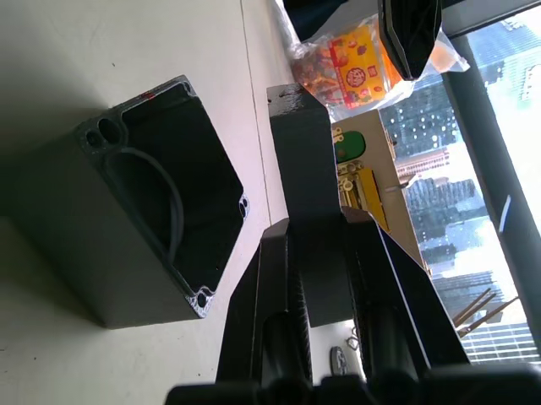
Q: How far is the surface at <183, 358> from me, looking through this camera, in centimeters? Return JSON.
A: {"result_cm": 16.4}
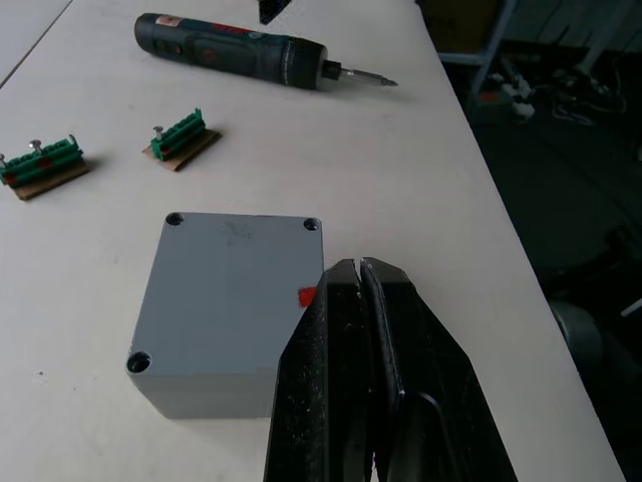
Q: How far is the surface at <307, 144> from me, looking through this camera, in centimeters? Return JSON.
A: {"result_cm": 30.6}
